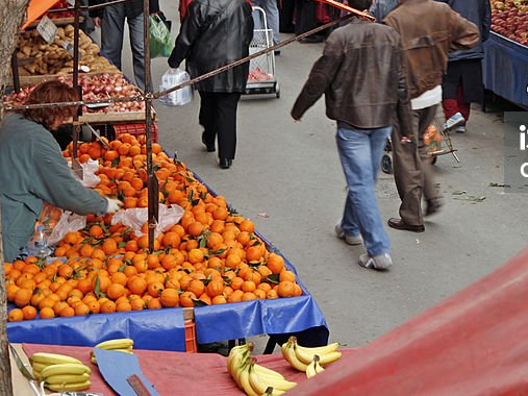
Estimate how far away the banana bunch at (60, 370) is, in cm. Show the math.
Edges: (31, 367), (91, 373)
Real size ≈ 28.3 cm
Apparent size = √((91 - 31)² + (373 - 367)²) = 60 px
Focal length ≈ 1290 px
Distance from the camera = focal length × real size / apparent size = 1290 × 28.3 / 60 = 608.5 cm
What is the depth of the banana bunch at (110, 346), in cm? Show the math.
Edges: (91, 353), (134, 343)
Real size ≈ 22.2 cm
Apparent size = √((134 - 91)² + (353 - 343)²) = 44 px
Distance from the camera = focal length × real size / apparent size = 1290 × 22.2 / 44 = 650.9 cm
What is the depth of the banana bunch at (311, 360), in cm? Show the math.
Edges: (281, 346), (342, 355)
Real size ≈ 30.7 cm
Apparent size = √((342 - 281)² + (355 - 346)²) = 62 px
Distance from the camera = focal length × real size / apparent size = 1290 × 30.7 / 62 = 638.8 cm
